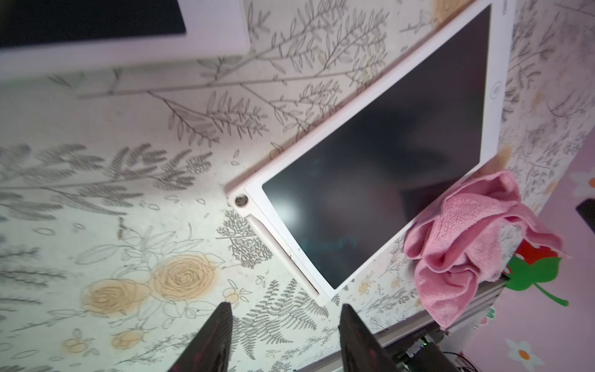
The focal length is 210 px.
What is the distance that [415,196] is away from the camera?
0.205 m

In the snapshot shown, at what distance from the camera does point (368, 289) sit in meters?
0.247

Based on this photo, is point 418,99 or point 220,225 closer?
point 220,225

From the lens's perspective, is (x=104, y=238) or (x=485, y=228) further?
(x=485, y=228)

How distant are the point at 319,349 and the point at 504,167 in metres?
0.310

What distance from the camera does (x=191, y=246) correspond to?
135 mm

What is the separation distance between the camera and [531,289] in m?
0.447

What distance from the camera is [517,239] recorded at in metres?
0.390

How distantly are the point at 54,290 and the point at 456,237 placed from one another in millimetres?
325

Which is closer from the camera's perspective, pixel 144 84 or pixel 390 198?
pixel 144 84

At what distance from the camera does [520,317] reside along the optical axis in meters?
0.475

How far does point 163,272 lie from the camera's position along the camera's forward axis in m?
0.135

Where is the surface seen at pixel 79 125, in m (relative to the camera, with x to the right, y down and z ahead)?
(-0.092, -0.028, 0.091)

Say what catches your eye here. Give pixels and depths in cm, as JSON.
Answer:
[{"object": "white stylus", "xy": [257, 225], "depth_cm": 14.6}]

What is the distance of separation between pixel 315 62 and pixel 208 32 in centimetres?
5.7

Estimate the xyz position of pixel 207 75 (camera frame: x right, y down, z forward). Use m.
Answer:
(-0.041, -0.053, 0.101)

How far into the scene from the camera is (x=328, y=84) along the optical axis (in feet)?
0.417

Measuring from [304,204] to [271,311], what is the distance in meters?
0.105
